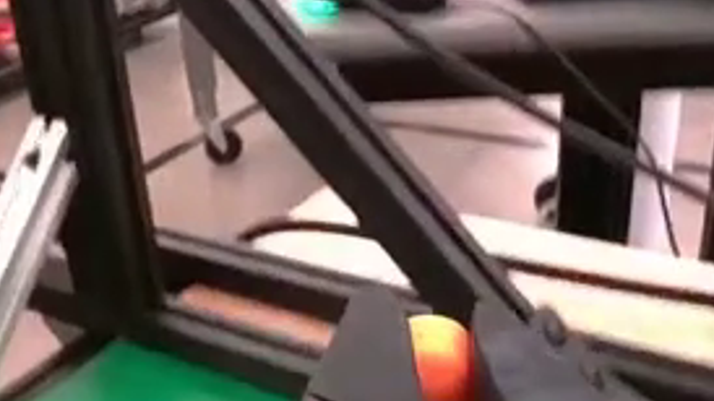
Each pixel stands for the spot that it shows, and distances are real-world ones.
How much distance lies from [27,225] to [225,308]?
97 mm

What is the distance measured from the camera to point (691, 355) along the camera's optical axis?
13.37 inches

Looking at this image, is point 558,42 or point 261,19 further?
point 558,42

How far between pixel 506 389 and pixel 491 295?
0.193 meters

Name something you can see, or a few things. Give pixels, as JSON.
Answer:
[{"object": "small orange trinket", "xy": [433, 381]}]

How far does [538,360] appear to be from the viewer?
0.289 feet

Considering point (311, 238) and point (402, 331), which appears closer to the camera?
point (402, 331)

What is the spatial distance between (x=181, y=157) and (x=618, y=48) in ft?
6.884

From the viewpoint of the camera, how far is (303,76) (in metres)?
0.278

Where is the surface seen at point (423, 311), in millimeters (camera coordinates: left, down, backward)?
(-28, 47, -357)

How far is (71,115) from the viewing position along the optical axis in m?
0.335

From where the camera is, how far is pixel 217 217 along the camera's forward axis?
2159mm

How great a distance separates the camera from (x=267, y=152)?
2.576m

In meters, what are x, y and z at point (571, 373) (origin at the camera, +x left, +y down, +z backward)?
(-0.021, 0.017, -0.084)

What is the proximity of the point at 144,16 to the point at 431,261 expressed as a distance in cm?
351.0

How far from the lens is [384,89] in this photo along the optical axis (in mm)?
615

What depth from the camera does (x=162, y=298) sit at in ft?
1.231
